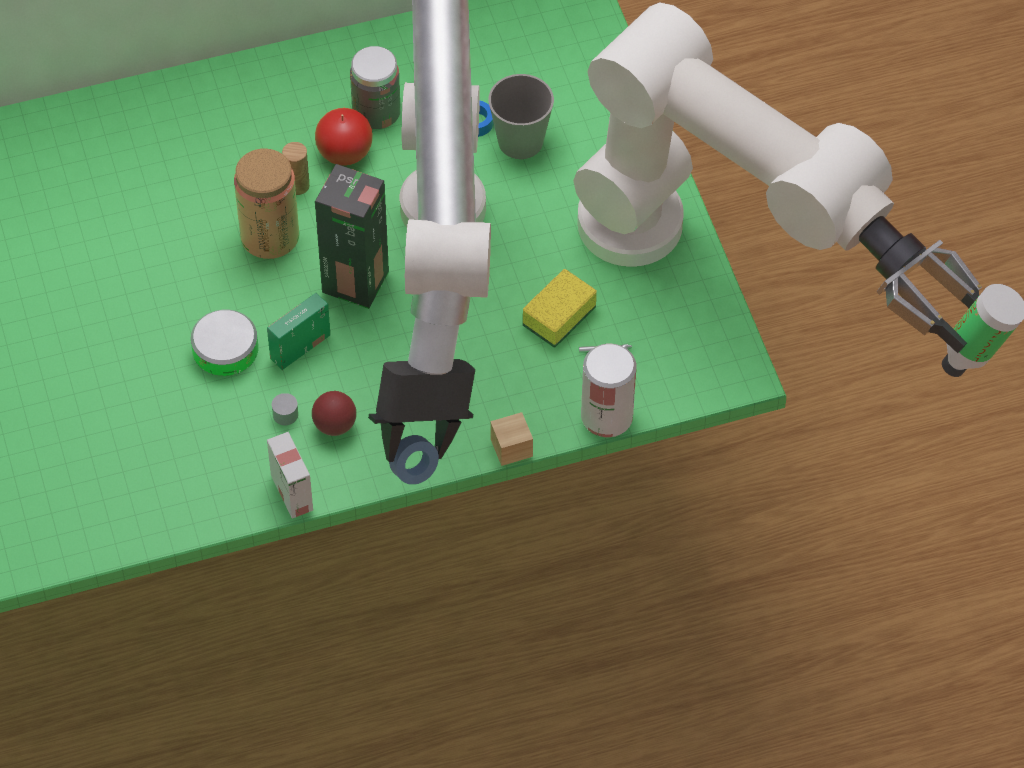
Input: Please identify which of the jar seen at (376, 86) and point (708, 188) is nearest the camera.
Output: the jar seen at (376, 86)
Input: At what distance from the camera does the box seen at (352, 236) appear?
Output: That's 387 cm.
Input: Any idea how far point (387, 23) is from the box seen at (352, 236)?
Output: They're about 50 cm apart.
